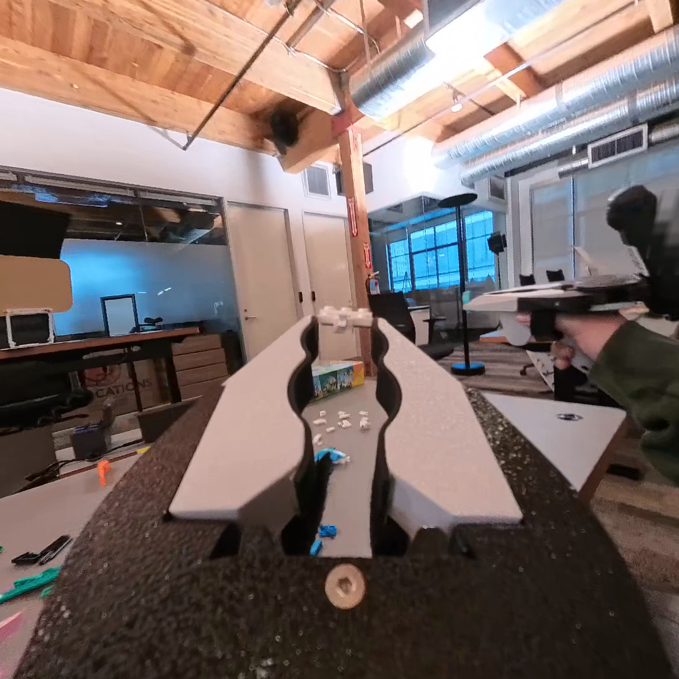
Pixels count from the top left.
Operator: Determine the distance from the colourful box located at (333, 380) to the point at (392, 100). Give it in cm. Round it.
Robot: 306cm
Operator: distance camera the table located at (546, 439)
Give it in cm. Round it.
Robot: 46cm
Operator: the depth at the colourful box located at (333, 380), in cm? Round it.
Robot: 84cm
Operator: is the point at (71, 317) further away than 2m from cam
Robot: Yes
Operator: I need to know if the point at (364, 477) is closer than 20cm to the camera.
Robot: No
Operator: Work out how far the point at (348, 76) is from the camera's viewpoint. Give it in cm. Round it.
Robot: 377cm
